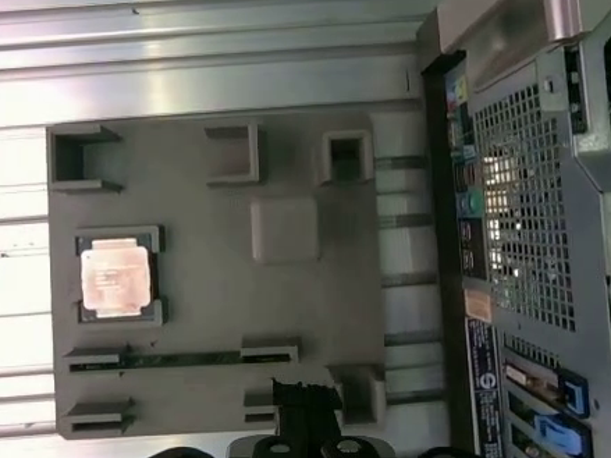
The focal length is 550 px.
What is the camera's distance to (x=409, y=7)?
378 mm

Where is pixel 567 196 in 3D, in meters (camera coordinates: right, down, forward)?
(0.110, -0.014, 0.238)

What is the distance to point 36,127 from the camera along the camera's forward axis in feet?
1.178

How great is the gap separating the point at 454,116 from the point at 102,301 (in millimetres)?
251

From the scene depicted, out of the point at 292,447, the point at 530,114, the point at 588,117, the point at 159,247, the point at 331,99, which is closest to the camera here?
the point at 292,447

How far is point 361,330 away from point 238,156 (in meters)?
0.141

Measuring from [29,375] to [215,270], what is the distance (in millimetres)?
143

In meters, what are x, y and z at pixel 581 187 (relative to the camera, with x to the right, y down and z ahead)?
(0.110, -0.017, 0.227)

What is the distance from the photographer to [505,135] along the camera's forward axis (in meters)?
0.288

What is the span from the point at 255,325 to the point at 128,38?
0.212m

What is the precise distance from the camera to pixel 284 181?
0.367m

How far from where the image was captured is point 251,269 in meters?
0.366

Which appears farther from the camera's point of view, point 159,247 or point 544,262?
point 159,247

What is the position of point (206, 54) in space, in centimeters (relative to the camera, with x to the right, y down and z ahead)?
(-6.8, -11.9, 36.8)

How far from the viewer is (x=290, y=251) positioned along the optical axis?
0.229 m

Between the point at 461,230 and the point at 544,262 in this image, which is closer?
the point at 544,262

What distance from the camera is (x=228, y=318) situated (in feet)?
1.199

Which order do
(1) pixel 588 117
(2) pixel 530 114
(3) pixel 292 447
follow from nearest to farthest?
(3) pixel 292 447 < (1) pixel 588 117 < (2) pixel 530 114

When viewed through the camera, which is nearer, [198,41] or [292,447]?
[292,447]

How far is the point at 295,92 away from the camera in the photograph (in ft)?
1.221

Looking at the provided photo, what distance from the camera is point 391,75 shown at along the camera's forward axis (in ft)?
1.242

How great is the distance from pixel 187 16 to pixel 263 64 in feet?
0.206

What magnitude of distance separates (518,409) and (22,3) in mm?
417
